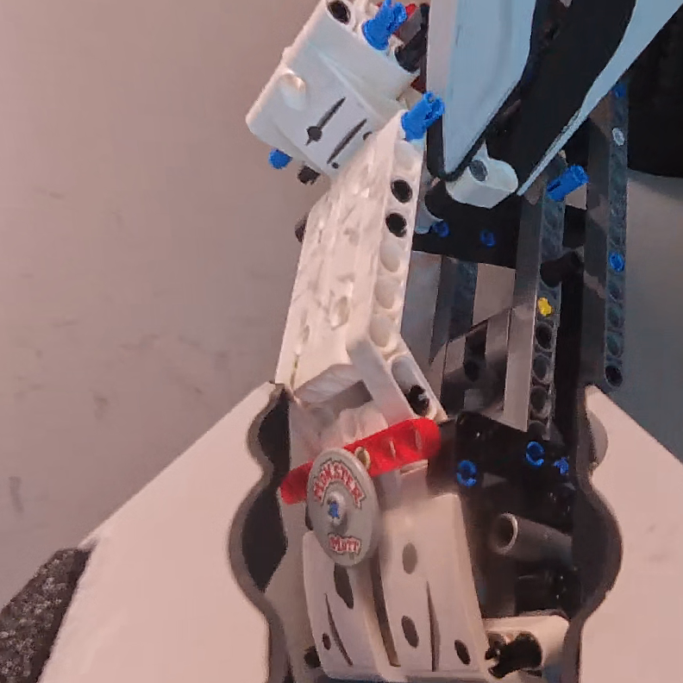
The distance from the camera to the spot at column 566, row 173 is 7 in.
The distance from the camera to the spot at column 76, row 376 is 7 in.
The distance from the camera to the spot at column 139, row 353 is 7 in.
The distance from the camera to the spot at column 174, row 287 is 8 in.
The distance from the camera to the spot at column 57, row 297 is 7 in.
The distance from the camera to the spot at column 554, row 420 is 6 in.
